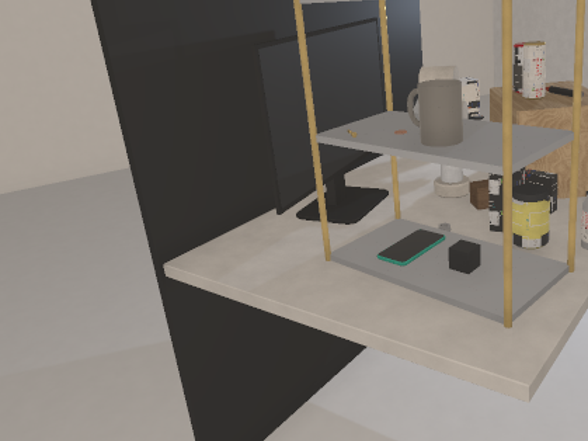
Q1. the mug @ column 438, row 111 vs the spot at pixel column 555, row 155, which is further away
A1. the spot at pixel column 555, row 155

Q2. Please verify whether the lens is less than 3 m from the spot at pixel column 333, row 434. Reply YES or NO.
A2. YES

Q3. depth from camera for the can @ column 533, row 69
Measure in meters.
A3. 1.31 m

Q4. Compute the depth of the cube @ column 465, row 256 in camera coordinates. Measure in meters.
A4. 1.02 m

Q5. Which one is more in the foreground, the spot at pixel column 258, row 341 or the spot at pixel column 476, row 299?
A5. the spot at pixel column 476, row 299

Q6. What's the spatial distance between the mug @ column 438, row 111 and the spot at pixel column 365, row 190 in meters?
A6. 0.63 m

